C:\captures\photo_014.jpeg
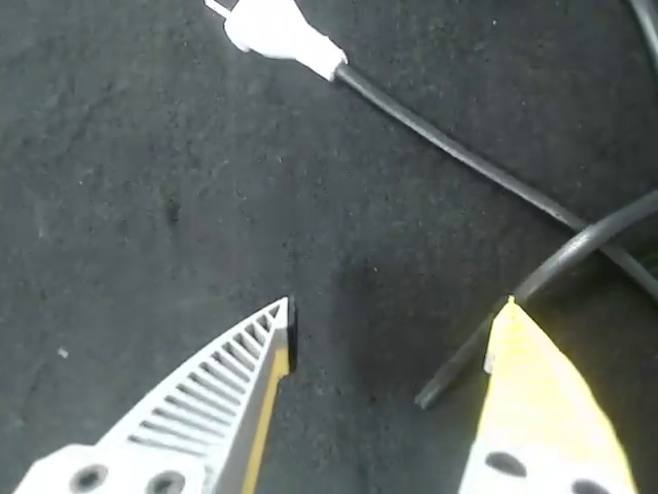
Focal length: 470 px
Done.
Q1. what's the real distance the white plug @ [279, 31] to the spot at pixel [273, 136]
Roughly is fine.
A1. 3 centimeters

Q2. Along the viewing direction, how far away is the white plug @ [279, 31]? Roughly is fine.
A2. 15 centimeters

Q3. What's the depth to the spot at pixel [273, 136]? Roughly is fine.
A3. 16 centimeters

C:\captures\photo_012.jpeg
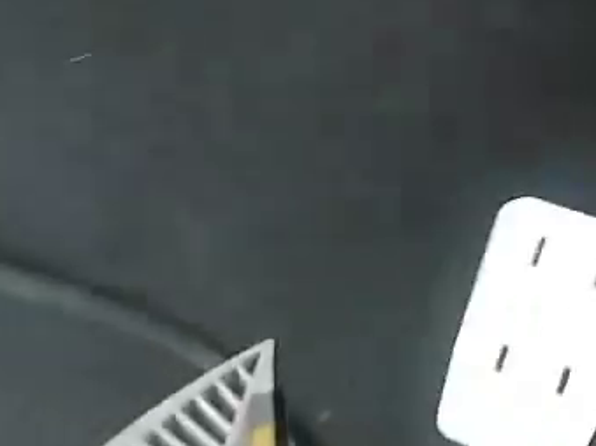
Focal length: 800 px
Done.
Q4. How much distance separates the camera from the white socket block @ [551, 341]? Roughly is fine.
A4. 16 centimeters

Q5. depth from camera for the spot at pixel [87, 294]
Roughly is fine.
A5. 19 centimeters

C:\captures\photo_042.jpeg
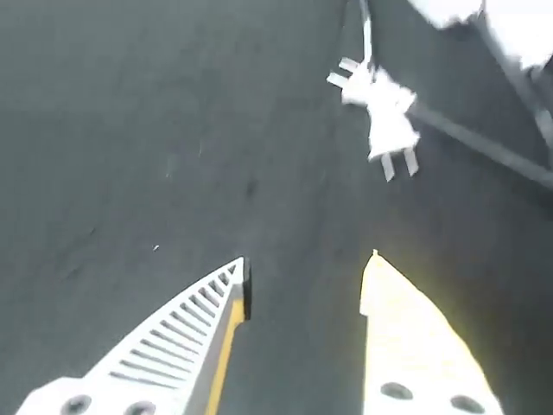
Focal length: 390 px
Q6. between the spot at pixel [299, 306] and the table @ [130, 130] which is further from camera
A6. The table @ [130, 130]

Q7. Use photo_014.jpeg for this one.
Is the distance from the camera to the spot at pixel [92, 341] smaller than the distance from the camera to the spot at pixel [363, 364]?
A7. No

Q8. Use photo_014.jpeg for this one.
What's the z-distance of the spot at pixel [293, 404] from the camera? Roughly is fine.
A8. 15 centimeters

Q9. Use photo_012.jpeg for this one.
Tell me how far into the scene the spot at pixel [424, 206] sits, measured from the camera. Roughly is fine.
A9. 18 centimeters

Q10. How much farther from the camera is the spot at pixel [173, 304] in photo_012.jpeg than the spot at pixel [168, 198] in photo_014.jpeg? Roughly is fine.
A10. 3 centimeters

